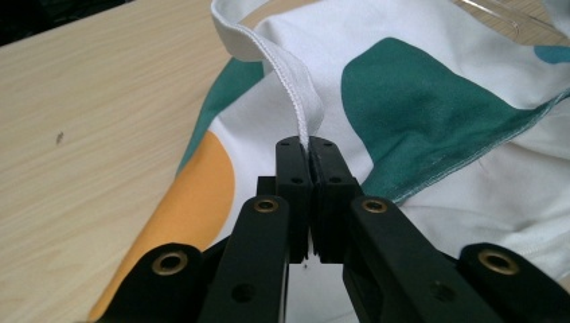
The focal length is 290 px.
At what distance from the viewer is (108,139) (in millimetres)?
287

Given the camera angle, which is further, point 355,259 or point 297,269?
point 297,269

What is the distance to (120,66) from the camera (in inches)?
13.80

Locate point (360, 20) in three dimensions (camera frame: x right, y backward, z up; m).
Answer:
(0.059, -0.221, 0.107)

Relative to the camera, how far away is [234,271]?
0.055 meters

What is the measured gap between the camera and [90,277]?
21.2cm

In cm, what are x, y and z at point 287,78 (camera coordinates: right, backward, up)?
(0.1, -12.3, 3.5)

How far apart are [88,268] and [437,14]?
0.340 m

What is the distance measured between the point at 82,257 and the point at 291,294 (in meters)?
0.164

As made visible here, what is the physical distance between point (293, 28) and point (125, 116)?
203 millimetres

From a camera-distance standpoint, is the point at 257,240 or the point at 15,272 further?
the point at 15,272

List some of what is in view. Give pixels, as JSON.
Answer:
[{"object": "white strap", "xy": [296, 90]}]

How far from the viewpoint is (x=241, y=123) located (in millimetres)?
214

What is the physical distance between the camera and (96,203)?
0.810 feet

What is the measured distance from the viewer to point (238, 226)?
0.068 m

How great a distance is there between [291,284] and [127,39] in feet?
1.230

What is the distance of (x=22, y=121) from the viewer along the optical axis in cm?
30.7
